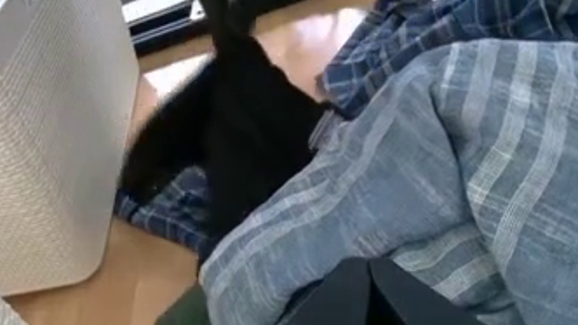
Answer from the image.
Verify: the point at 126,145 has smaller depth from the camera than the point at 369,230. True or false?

False

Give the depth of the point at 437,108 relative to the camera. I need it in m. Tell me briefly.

Close to 0.214 m.

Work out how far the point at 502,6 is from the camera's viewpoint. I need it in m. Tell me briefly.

Roughly 0.375 m from the viewpoint.

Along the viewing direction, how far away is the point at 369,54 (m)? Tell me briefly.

Looks like 0.534 m.

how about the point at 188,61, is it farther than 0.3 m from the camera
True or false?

True

